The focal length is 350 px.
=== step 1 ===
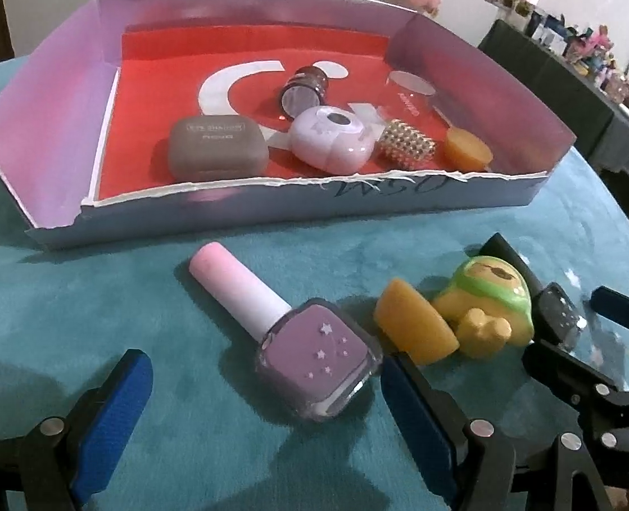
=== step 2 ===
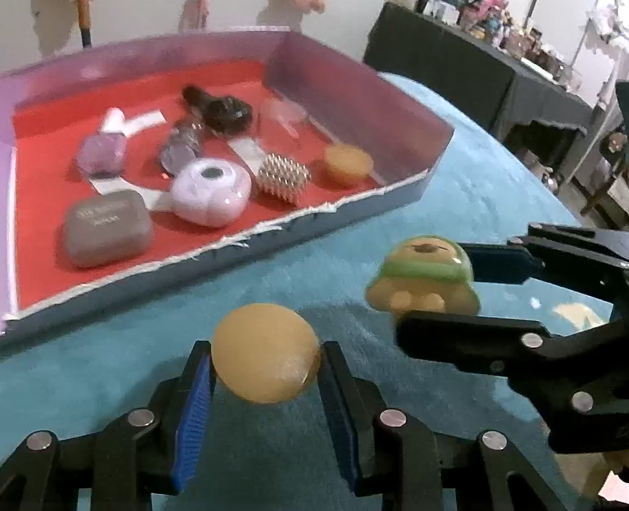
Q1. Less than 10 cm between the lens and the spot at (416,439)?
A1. Yes.

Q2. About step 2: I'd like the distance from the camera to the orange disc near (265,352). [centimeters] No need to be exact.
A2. Roughly 11 cm.

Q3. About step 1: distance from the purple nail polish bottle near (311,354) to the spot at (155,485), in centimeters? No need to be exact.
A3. Roughly 7 cm.

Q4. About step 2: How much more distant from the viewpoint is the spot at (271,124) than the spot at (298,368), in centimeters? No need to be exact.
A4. Roughly 14 cm.

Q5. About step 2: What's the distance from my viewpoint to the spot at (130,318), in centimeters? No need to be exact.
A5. Roughly 15 cm.

